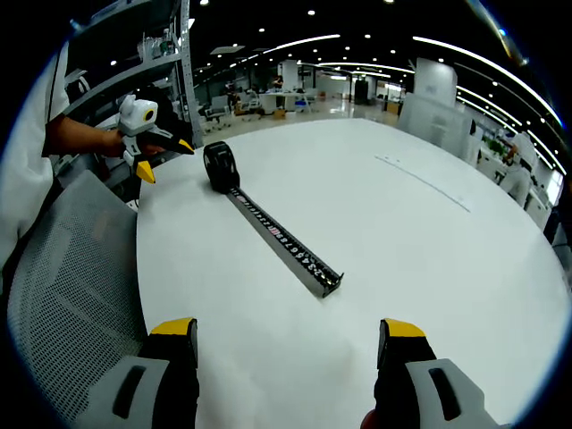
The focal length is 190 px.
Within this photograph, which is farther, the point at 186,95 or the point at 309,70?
the point at 309,70

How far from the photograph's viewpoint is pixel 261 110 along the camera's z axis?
431.6 centimetres

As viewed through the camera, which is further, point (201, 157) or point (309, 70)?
point (309, 70)

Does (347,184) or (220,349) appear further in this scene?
(347,184)

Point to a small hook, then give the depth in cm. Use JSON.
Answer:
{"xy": [328, 283], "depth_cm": 17.7}

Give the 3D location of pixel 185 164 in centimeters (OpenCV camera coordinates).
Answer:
(-30.4, -18.7, 48.0)

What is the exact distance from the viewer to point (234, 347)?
0.14 metres

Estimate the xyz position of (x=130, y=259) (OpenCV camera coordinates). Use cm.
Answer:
(-25.6, 5.3, 22.6)

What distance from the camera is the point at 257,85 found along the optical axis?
15.111 ft

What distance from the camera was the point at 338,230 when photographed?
23.9 cm

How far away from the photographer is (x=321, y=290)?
0.18 metres

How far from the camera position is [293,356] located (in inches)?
5.26

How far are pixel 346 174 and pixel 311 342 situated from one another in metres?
0.30

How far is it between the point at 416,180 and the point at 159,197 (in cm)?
57.1

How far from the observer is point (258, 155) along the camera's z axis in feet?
1.49

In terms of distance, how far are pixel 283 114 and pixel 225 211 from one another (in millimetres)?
4556

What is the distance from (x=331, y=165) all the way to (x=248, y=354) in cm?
36.5

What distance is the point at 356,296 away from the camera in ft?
0.56
